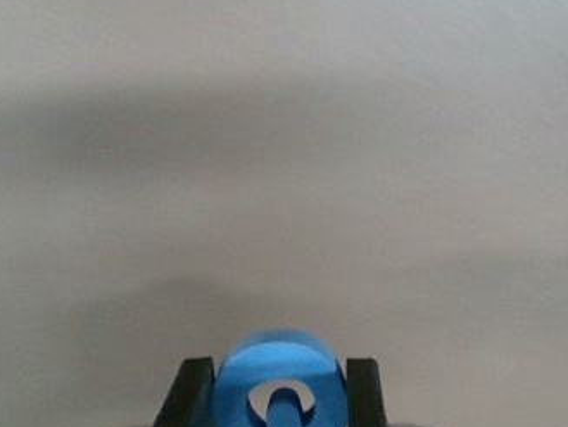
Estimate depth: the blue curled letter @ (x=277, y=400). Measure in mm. 159 mm or so.
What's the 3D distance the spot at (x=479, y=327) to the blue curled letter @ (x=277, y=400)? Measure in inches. My estimate is 4.0 in.
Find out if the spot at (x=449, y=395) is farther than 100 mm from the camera Yes
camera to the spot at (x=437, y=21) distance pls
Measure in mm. It's about 206 mm away.
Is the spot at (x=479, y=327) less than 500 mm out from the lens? Yes
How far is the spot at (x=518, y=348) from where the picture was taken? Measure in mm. The camera is 233 mm from the spot at (x=518, y=348).
